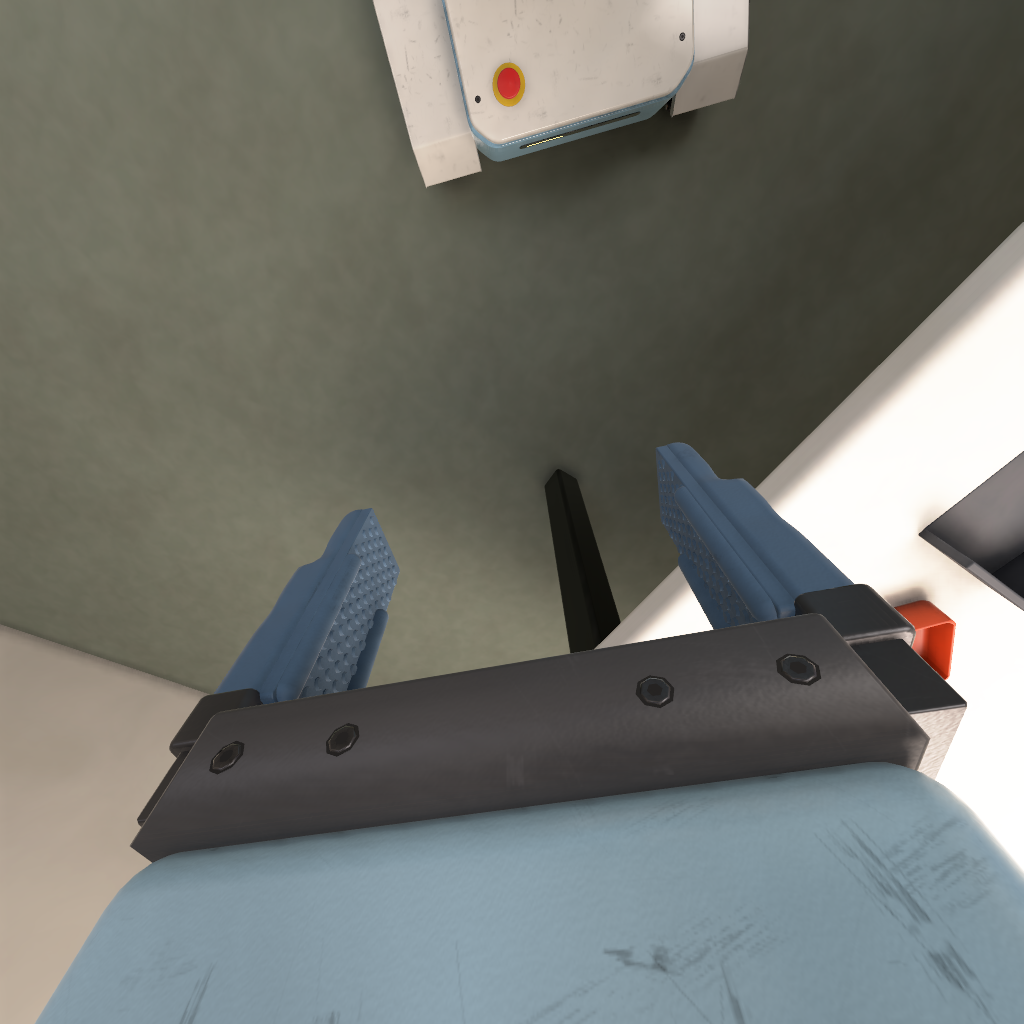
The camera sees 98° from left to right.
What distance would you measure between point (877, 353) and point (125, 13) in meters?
1.610

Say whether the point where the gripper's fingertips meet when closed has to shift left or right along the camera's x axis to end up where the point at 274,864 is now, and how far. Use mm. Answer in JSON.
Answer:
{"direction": "left", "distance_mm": 29}

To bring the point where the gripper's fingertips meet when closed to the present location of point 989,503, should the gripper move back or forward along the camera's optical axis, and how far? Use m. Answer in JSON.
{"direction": "forward", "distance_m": 0.263}

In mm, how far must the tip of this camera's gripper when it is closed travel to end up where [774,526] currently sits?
80

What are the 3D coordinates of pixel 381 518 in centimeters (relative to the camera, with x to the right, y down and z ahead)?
(-36.9, 1.8, 125.8)

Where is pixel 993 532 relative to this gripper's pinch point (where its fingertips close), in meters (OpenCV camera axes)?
(0.466, 0.020, 0.280)

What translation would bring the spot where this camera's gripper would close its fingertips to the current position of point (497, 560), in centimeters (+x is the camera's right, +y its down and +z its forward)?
(-4.6, 14.5, 118.1)

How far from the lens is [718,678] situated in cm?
5.7

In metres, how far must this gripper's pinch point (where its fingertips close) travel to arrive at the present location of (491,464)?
1.033

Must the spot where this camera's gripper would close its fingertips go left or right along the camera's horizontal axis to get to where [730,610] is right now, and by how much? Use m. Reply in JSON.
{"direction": "right", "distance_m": 0.048}

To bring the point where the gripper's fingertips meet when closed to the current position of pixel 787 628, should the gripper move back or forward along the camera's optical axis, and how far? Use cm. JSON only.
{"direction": "back", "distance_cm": 9.2}

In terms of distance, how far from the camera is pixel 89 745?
1344 mm

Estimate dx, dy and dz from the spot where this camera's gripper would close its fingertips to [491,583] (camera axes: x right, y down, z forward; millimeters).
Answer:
(-65, 221, 1225)

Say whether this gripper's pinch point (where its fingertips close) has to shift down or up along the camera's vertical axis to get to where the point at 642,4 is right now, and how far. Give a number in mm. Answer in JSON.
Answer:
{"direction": "up", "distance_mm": 695}

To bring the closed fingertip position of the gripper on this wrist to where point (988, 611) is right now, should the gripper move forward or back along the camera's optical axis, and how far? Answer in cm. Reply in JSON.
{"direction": "forward", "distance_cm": 33.3}

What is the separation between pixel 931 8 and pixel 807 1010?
52.99 inches

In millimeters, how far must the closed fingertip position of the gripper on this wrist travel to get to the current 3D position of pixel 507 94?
783

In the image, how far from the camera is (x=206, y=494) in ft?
3.990

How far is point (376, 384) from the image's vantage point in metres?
1.071

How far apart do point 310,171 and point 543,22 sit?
1.642ft
